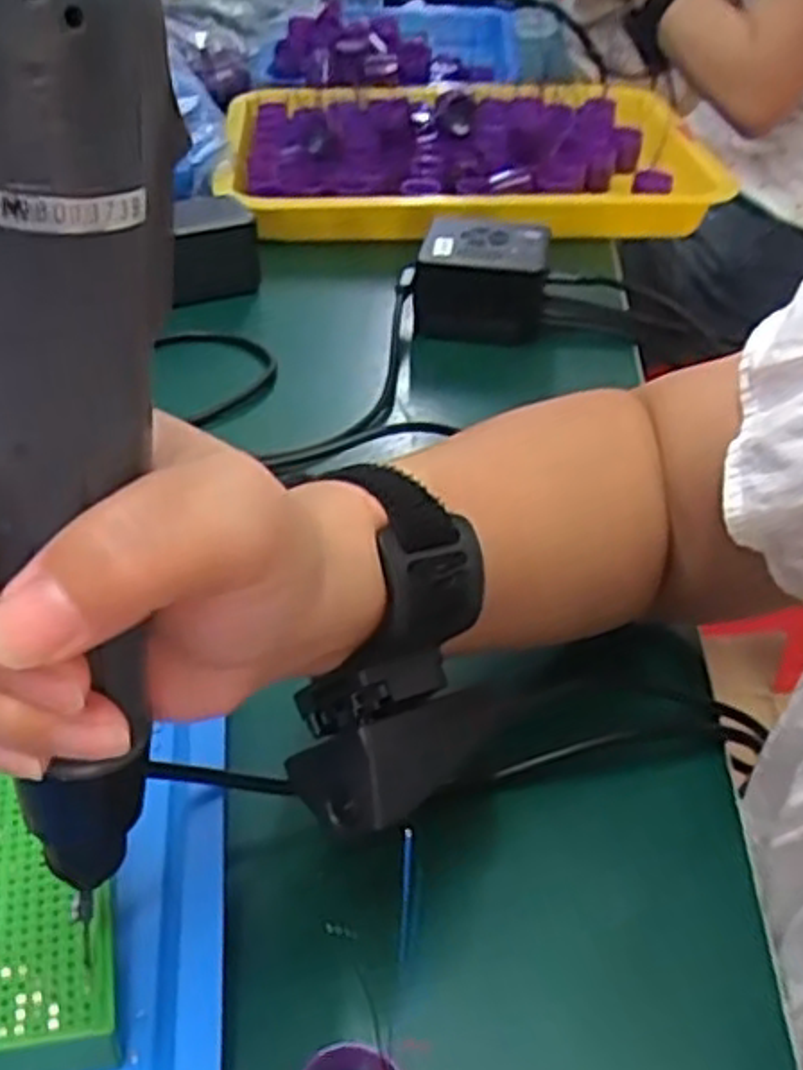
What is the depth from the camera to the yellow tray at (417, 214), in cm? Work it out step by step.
Edge pixels: (212, 182), (735, 182)
Physical span across the view ≈ 44.2 cm
Span in pixels = 735 − 212 = 523 px
Focal length ≈ 1000 px
Depth = focal length × physical span / span in pixels = 1000 × 44.2 / 523 = 84.5 cm
